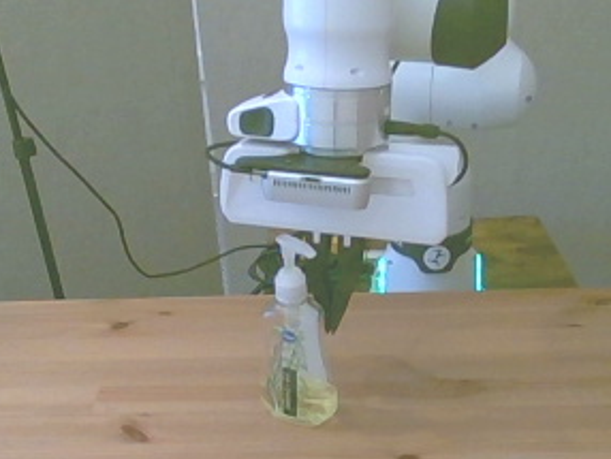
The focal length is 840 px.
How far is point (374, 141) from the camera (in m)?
0.66
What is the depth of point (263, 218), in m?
0.73
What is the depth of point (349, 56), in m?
0.62
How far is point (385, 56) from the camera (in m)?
0.65
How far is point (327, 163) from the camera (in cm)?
67.1
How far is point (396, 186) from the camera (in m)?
0.68
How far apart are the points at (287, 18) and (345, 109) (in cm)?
7.9
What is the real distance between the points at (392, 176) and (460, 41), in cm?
12.0
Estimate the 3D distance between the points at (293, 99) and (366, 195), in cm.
9.7
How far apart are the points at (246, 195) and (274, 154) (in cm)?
5.0
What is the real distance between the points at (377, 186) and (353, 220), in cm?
3.5
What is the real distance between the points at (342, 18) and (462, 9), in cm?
11.1
